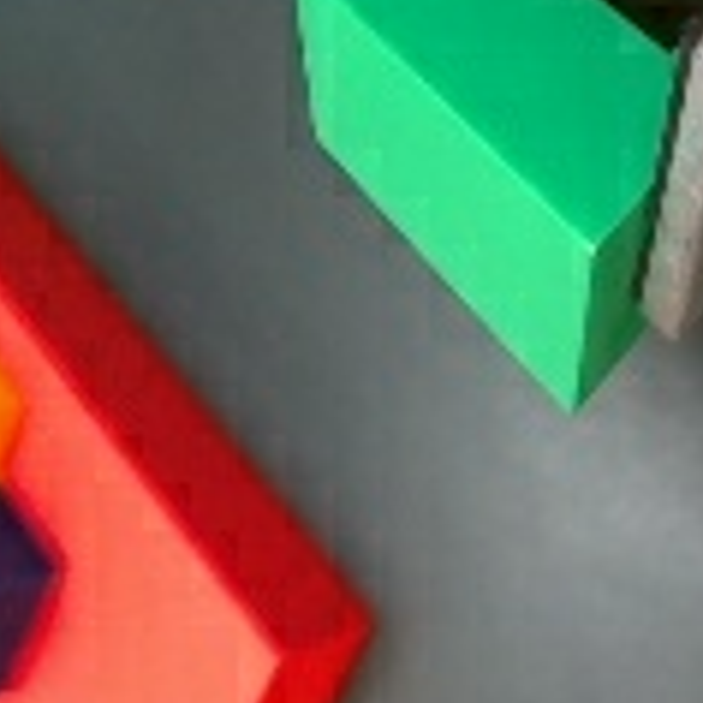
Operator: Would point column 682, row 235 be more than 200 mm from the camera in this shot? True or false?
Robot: false
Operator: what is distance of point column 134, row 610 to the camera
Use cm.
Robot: 25.1 cm
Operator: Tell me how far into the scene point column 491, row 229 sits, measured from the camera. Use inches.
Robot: 5.7 in
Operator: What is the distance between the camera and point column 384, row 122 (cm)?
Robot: 15.8 cm
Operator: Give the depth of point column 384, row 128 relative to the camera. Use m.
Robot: 0.159 m
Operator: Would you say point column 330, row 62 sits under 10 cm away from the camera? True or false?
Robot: false
